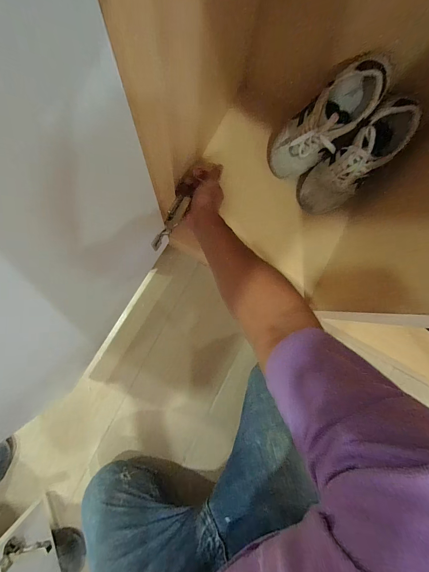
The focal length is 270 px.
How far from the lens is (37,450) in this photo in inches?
24.52

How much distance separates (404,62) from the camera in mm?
441

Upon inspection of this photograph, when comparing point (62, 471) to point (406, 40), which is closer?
point (406, 40)

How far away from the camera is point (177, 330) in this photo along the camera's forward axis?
0.681m

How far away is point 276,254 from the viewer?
61.9cm

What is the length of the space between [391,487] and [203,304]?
1.822 feet

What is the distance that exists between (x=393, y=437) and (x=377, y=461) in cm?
1.9

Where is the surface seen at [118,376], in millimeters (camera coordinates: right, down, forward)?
(-235, 222, 657)

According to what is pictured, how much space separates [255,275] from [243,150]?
1.214 ft

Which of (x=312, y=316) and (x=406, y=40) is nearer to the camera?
(x=312, y=316)

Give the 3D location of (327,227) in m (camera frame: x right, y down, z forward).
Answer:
(0.268, -0.139, 0.640)

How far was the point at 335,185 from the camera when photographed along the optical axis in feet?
1.828

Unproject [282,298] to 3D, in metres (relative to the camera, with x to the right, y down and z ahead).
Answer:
(0.091, 0.017, 0.361)

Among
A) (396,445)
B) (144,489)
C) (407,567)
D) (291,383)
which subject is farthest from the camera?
(144,489)

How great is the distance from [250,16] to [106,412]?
91.3 cm

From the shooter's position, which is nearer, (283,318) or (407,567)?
(407,567)

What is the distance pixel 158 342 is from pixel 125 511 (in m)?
0.328

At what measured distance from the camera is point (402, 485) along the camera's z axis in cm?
14.6

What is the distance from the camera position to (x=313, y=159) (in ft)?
1.870

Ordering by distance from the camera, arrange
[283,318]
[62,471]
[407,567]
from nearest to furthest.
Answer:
[407,567] → [283,318] → [62,471]

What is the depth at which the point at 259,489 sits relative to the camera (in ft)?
1.506

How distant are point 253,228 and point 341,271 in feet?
0.691

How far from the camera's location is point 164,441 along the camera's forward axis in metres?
0.662
